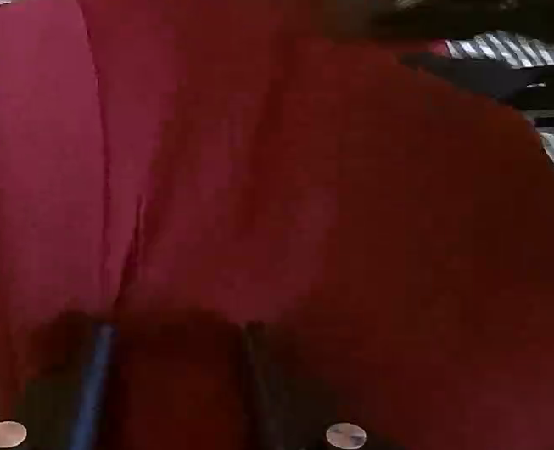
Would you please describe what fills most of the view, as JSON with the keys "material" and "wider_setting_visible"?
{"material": "red fabric", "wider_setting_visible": false}

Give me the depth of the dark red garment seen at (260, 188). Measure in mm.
It's 136 mm away.

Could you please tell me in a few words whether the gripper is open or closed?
It looks open.

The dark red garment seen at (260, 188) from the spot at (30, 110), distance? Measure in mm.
Roughly 64 mm in a straight line.

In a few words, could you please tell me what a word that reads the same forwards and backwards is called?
A palindrome.

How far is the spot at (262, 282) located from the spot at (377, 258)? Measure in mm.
roughly 33 mm

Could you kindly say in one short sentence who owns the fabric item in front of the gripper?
I'm afraid the photo can't tell me who owns it.

